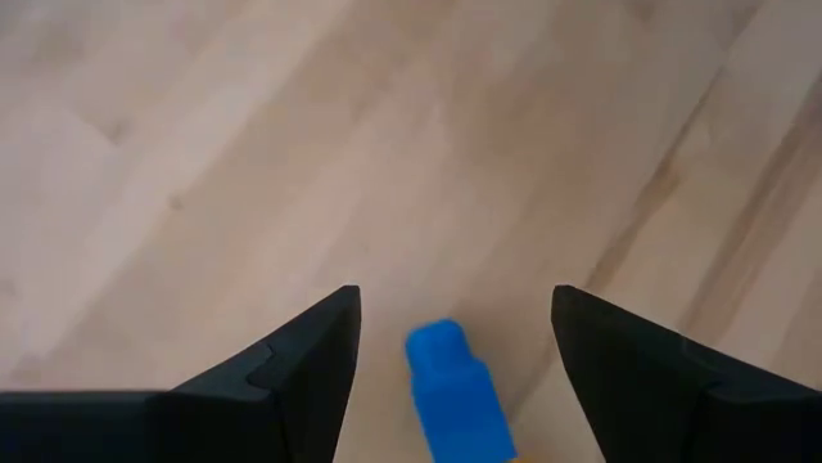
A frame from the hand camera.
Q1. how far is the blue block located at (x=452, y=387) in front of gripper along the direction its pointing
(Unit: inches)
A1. About 1.5in along the axis.

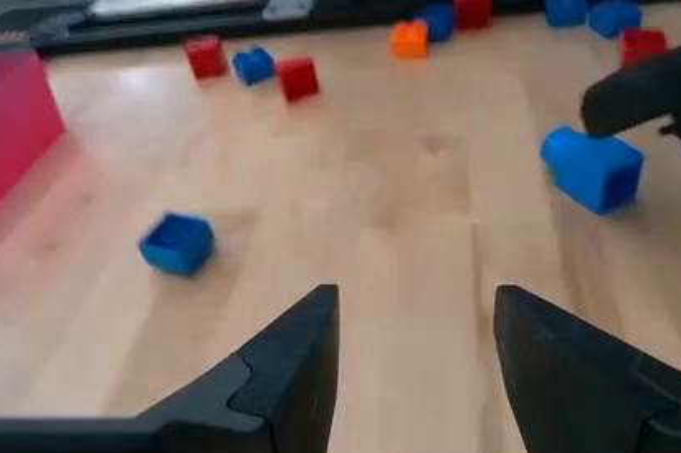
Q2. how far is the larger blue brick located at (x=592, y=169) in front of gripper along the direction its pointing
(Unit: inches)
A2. About 7.9in along the axis.

